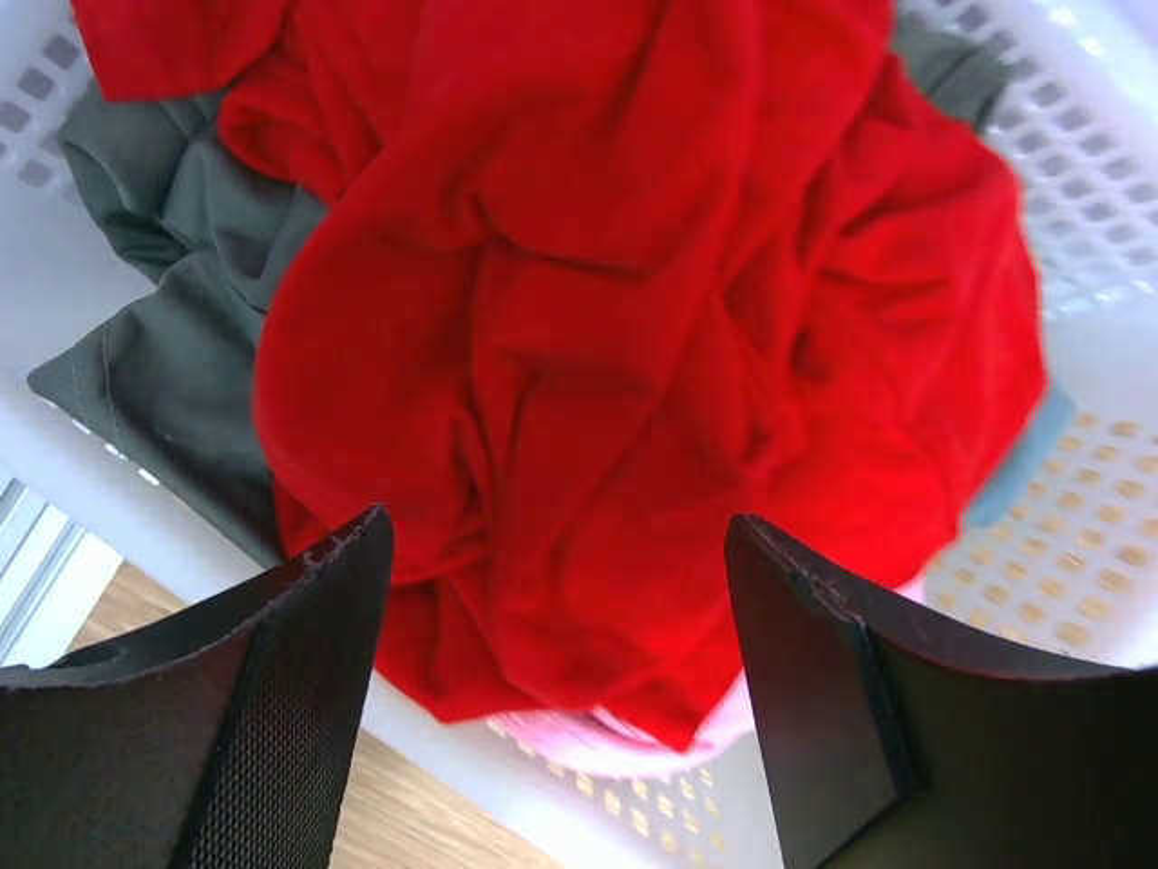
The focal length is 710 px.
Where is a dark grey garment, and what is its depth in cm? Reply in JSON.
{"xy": [158, 381], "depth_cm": 19.3}
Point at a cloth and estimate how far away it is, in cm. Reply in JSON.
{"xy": [634, 288], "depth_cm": 15.2}
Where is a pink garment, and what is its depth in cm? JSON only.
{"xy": [592, 743], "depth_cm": 19.6}
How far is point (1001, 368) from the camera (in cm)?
20.2
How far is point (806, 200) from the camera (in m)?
0.16
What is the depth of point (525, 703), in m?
0.18
